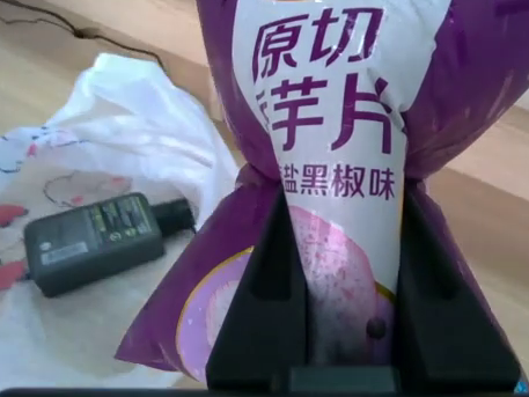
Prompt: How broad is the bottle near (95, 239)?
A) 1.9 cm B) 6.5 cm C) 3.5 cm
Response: B) 6.5 cm

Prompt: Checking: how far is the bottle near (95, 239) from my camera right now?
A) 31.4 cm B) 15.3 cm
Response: A) 31.4 cm

